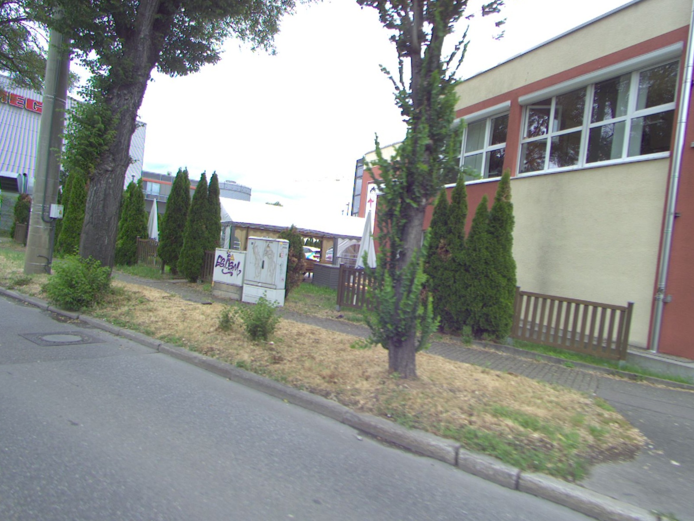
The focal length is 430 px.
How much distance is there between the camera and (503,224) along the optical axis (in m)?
8.17

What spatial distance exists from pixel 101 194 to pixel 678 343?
11.1m

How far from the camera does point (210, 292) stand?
479 inches

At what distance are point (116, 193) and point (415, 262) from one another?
6739mm

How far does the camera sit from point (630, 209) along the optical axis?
833 centimetres

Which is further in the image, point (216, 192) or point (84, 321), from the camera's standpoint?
point (216, 192)

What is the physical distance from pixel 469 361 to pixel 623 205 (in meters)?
4.81

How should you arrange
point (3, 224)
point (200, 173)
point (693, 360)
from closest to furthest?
point (693, 360), point (200, 173), point (3, 224)

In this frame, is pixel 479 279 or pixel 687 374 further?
pixel 479 279

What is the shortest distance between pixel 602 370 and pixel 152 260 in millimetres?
13930

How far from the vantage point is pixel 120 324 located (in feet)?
23.2

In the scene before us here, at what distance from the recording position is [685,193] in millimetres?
7488

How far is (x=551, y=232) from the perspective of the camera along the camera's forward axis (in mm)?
9911

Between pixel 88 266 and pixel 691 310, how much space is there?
1096 centimetres

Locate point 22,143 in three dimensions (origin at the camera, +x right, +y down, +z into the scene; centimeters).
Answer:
(-2777, -964, 3828)

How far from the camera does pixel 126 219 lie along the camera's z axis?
16.1m

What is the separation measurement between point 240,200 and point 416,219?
14318mm

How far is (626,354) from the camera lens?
7015 mm

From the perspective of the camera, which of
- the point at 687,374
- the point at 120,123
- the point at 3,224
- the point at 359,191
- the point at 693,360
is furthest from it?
the point at 3,224

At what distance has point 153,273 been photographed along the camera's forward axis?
14519 mm

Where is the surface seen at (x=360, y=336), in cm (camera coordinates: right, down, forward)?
(27, 137, 800)

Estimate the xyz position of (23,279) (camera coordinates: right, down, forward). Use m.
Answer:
(-7.15, 0.41, 9.80)

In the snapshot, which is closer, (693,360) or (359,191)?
(693,360)
